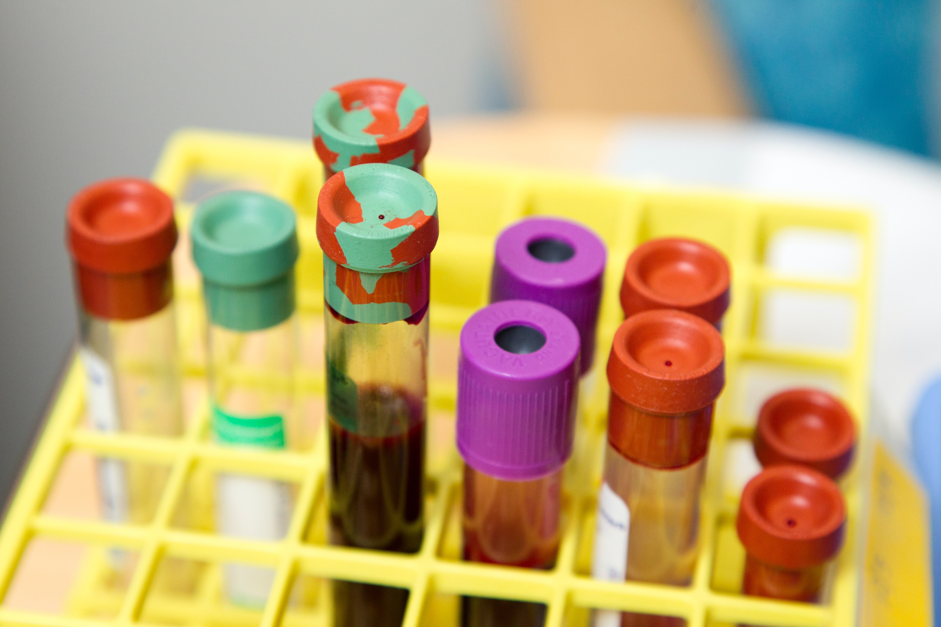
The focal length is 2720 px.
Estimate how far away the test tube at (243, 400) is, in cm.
46.7
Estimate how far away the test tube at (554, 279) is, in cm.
45.5
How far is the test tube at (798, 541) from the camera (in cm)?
44.7
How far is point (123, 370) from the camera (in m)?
0.468
